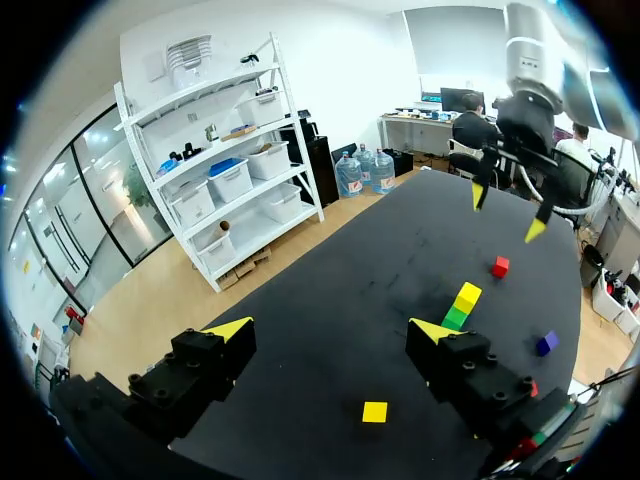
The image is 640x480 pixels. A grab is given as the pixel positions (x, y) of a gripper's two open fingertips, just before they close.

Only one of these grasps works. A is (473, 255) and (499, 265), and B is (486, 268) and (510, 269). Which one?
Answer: B

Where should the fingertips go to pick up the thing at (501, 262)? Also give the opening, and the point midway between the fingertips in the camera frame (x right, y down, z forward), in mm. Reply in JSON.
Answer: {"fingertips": [[489, 266], [508, 274]], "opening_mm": 53, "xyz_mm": [362, 56, 343]}

